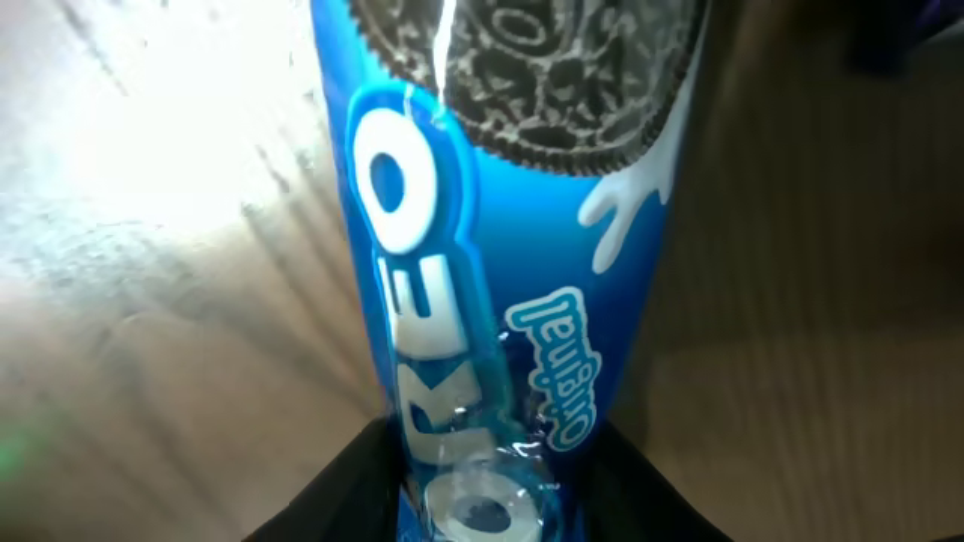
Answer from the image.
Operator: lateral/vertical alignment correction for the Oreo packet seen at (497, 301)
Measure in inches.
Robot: right: 0.1, then up: 1.7
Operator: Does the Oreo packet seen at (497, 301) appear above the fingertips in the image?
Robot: yes
